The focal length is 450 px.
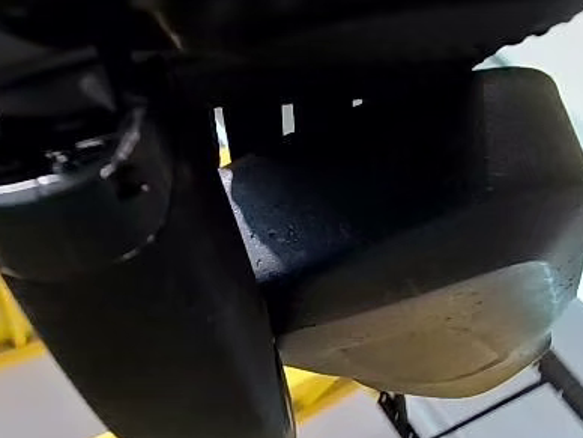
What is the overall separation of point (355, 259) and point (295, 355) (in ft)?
0.083

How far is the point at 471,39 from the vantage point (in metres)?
0.059

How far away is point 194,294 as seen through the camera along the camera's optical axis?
65 mm

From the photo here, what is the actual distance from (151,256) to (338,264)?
3.6cm

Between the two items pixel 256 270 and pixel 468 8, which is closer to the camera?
pixel 468 8

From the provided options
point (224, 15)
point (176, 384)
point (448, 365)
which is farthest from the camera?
point (448, 365)

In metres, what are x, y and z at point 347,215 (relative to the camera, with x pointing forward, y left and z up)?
(0.085, -0.010, 0.000)

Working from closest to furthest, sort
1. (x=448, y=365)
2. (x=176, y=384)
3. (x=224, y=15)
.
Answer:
(x=224, y=15) < (x=176, y=384) < (x=448, y=365)

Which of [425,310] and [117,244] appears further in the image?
[425,310]

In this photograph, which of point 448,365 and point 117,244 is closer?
point 117,244

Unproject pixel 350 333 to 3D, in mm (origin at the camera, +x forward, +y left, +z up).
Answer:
(87, -12, -22)

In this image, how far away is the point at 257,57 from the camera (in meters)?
0.057

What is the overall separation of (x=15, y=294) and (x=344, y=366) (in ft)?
0.217

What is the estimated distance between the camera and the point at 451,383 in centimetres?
11.4

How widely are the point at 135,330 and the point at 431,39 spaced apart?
0.055 metres

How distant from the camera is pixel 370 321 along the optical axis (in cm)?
8.6

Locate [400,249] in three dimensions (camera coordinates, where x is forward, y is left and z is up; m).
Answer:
(0.080, -0.019, -0.005)

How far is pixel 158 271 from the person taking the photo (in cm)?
6.1

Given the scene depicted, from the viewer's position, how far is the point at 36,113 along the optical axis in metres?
0.056

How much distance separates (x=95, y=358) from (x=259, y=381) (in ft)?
0.094

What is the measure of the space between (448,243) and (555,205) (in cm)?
1.9

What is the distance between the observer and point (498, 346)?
0.335ft

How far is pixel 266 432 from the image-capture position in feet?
0.289
